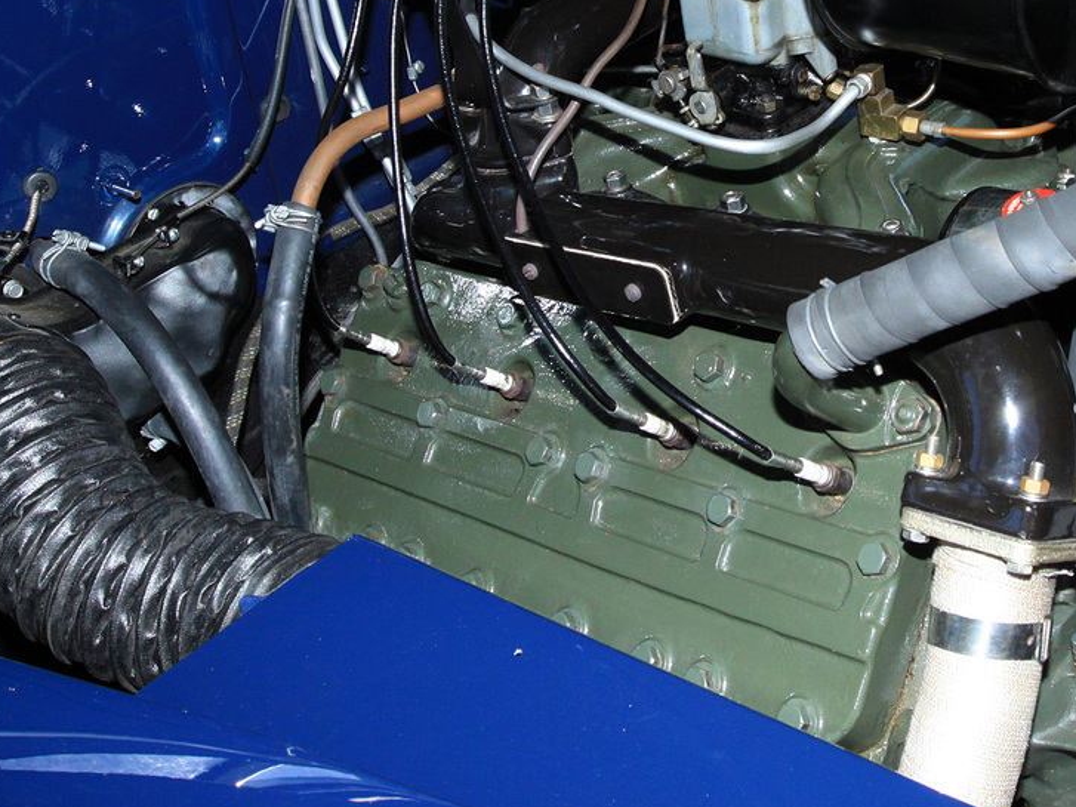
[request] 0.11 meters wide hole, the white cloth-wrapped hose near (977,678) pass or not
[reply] yep
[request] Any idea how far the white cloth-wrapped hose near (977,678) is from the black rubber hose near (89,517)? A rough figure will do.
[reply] 0.51 meters
